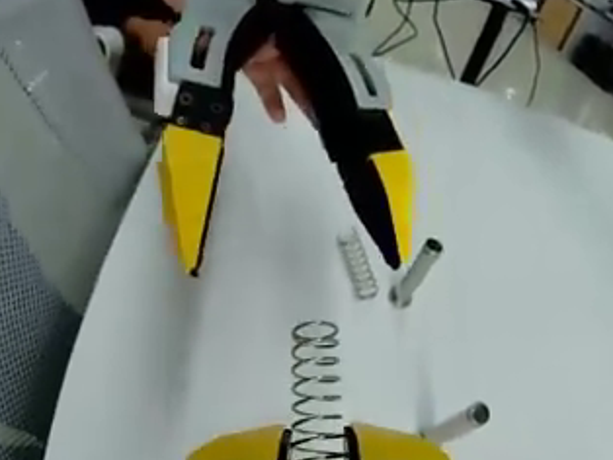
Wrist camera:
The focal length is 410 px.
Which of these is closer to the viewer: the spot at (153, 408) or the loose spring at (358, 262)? the spot at (153, 408)
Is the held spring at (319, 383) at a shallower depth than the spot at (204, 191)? no
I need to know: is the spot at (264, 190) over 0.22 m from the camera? yes
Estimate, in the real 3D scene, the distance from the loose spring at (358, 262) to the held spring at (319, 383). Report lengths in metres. 0.093 m
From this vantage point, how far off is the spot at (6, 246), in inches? 7.4 in
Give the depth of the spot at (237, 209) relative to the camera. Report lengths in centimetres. 30.1 cm
